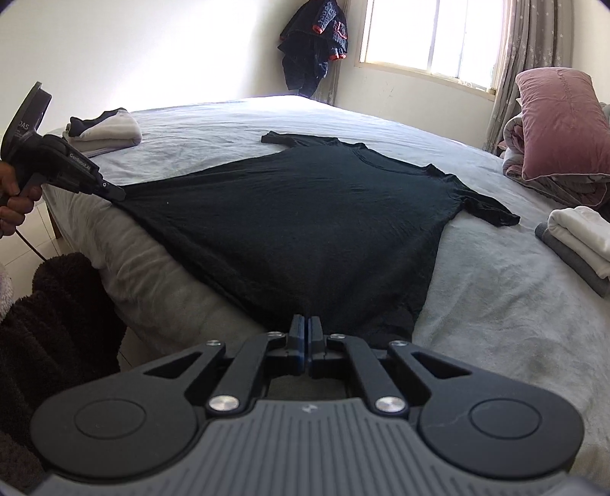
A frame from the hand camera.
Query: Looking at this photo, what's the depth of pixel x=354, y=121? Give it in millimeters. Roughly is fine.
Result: 1192 mm
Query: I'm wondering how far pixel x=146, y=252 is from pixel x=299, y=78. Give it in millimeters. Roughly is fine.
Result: 2604 mm
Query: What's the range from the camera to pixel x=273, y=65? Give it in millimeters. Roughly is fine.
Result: 2277 mm
